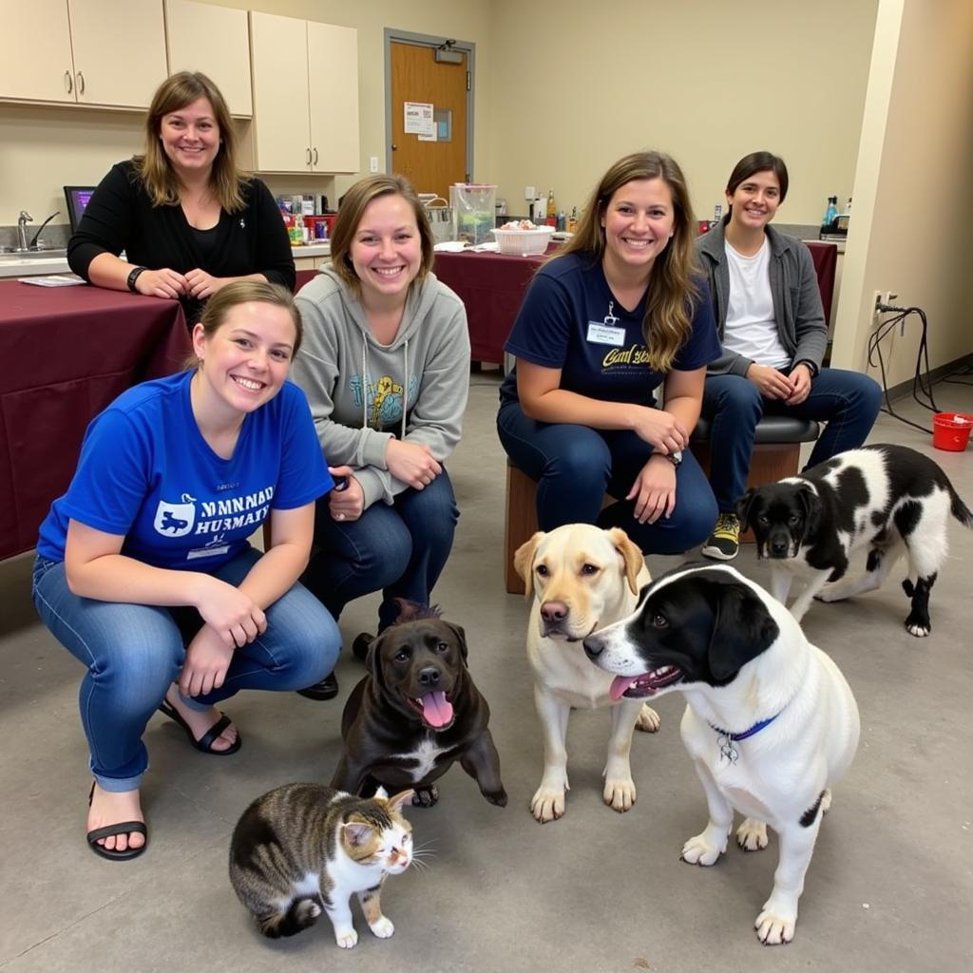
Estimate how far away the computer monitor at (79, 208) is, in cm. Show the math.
Endpoints: (94, 187), (73, 233)
True size: about 29.1 cm
Apparent size = sqrt((94 - 73)^2 + (233 - 187)^2) = 51 px
Focal length: about 830 px
Distance = focal length * true size / apparent size = 830 * 29.1 / 51 = 473.6 cm
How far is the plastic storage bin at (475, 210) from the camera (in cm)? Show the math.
Endpoints: (472, 184), (472, 245)
True size: about 36.8 cm
Apparent size = 245 - 184 = 61 px
Distance = focal length * true size / apparent size = 830 * 36.8 / 61 = 500.7 cm
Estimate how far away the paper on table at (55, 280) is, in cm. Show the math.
Endpoints: (19, 281), (83, 281)
True size: about 19.1 cm
Apparent size = 83 - 19 = 64 px
Distance = focal length * true size / apparent size = 830 * 19.1 / 64 = 247.7 cm
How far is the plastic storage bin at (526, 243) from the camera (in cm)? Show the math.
Endpoints: (495, 240), (551, 238)
True size: about 29.0 cm
Apparent size = sqrt((551 - 495)^2 + (240 - 238)^2) = 56 px
Distance = focal length * true size / apparent size = 830 * 29.0 / 56 = 429.8 cm
